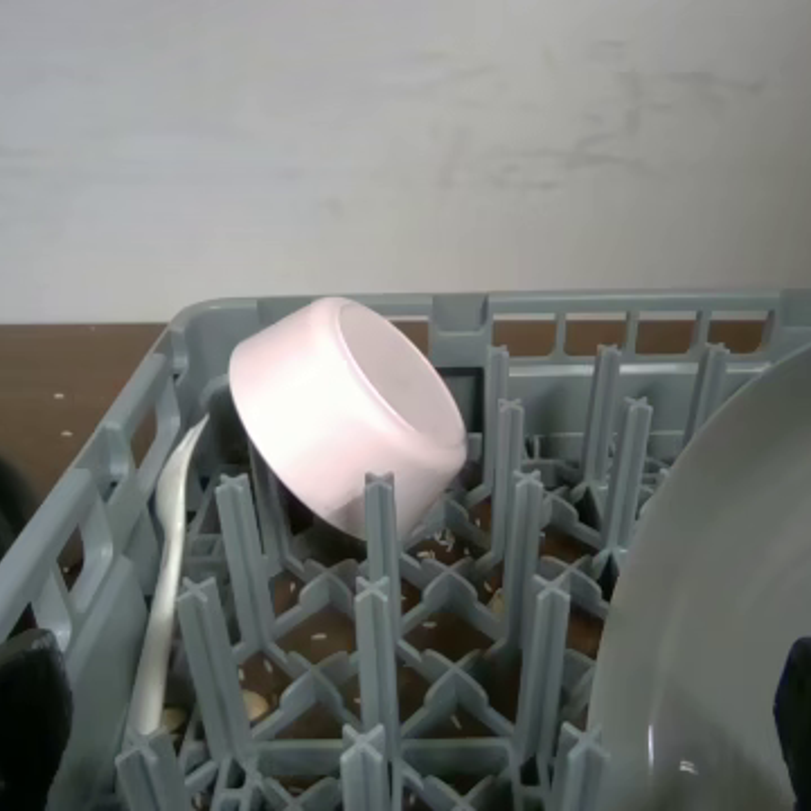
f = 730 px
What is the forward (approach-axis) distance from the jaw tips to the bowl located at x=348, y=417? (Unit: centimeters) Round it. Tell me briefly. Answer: 19 cm or so.
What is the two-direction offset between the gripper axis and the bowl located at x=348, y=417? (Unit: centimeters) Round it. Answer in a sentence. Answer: The gripper should go 3 cm to the left and 6 cm down.
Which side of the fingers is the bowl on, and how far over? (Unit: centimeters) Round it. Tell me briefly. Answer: Best guess: 3 cm to the left.
